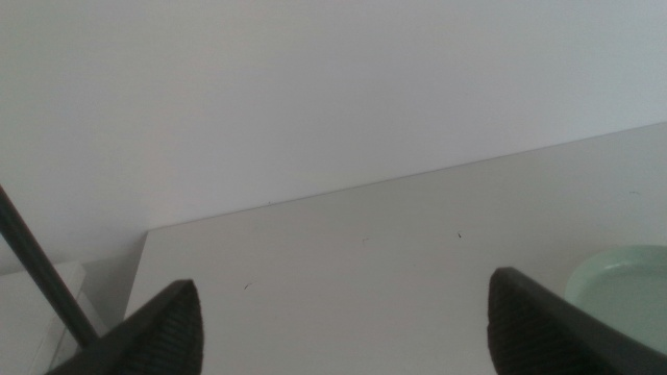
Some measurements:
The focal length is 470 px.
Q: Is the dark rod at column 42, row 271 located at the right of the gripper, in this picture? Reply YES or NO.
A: NO
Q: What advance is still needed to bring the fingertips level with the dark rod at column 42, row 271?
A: The dark rod at column 42, row 271: 28.2 cm.
